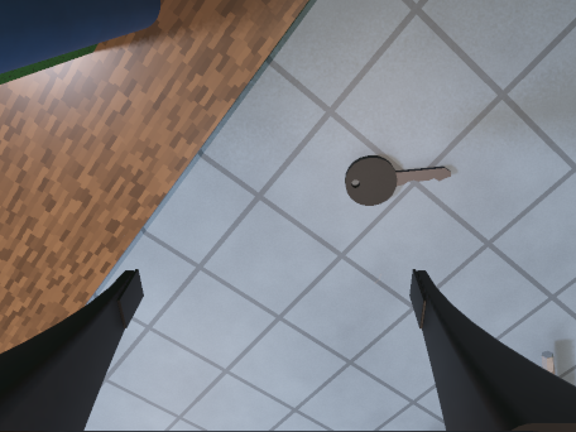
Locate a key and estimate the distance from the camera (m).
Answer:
(383, 178), 0.211 m

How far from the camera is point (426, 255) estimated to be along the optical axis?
0.232m

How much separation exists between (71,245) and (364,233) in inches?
34.40

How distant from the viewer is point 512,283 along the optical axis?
0.237 metres

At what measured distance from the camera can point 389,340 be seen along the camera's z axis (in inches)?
10.15

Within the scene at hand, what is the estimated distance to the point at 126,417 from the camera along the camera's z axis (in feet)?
0.971

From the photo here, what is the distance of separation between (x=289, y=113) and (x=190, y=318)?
0.127 m

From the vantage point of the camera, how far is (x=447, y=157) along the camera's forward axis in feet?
0.683

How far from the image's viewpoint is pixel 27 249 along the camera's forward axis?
3.186 ft

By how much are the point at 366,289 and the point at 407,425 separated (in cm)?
11.0

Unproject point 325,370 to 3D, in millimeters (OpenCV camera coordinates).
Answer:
(22, 91, 271)

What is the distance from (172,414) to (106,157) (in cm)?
67.3

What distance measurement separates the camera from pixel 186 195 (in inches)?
8.81

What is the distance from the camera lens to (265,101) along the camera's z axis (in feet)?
0.662

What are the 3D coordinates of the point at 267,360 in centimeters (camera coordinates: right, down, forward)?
(-1.2, 8.4, 26.9)
